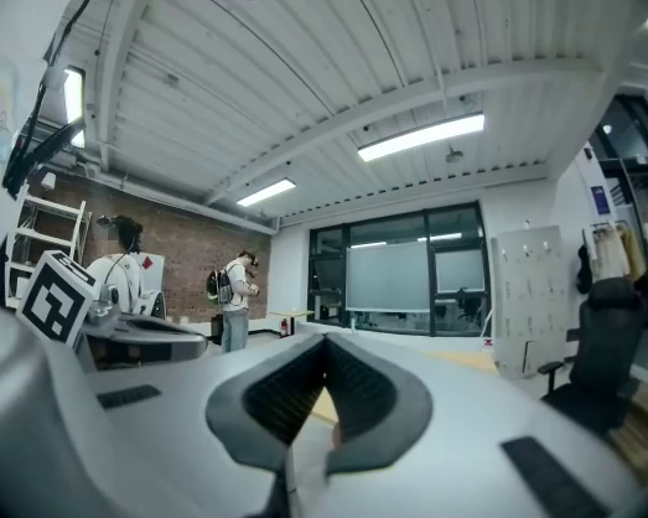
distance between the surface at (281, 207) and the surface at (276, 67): 2.8 m
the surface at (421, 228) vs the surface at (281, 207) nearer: the surface at (421, 228)
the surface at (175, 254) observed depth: 2.7 m
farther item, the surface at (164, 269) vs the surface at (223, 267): the surface at (223, 267)
